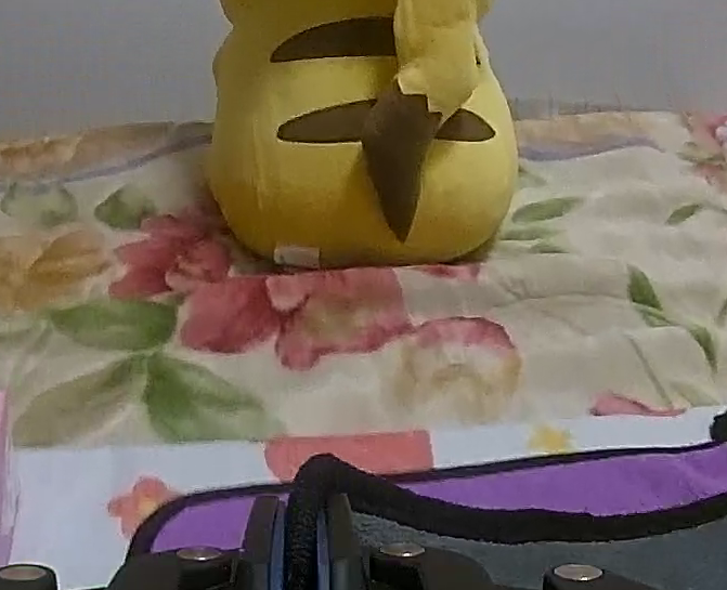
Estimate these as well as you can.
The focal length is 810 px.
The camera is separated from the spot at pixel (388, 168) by 501 millimeters.
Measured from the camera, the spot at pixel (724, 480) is 340 millimeters away.
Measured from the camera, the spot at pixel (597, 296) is 545 millimeters away.
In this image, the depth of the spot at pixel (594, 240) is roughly 625 millimeters.
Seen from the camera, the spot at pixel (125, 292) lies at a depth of 526 millimeters.
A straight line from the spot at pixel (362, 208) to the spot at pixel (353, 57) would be 100 millimeters long.
